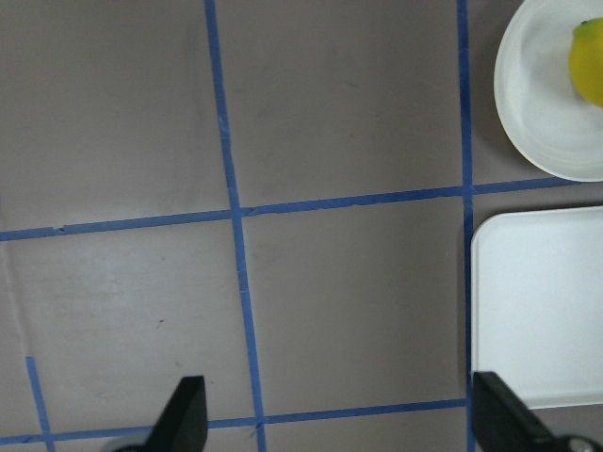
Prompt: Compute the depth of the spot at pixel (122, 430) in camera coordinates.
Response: 504 mm.

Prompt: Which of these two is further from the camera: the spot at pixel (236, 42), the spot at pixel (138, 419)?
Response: The spot at pixel (138, 419).

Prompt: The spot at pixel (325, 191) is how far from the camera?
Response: 451 mm.

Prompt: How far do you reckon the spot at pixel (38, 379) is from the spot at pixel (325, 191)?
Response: 386 mm.

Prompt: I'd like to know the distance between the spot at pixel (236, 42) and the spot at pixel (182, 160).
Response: 127 mm.

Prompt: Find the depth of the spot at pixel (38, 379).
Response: 492 mm.

